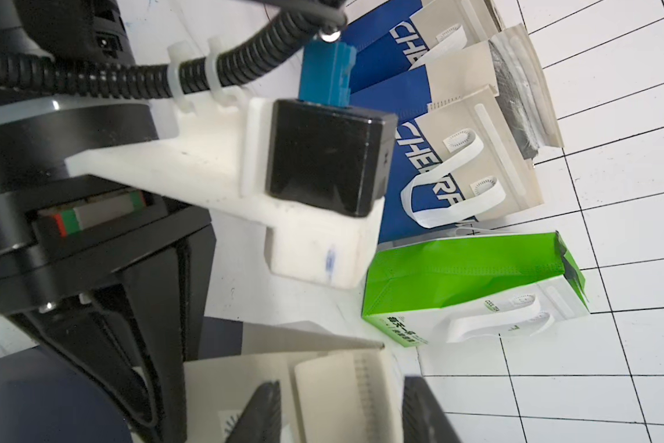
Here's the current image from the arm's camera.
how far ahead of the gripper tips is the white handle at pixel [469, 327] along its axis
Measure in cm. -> roughly 29.3 centimeters
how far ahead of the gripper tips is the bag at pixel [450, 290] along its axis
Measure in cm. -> roughly 32.4 centimeters
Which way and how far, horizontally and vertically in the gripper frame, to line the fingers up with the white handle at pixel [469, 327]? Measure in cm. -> right by 15.7 centimeters, down by 28.1 centimeters
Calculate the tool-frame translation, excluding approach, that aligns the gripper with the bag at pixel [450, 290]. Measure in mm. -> right by 137 millimeters, down by 254 millimeters
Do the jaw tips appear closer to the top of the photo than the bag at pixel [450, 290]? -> no
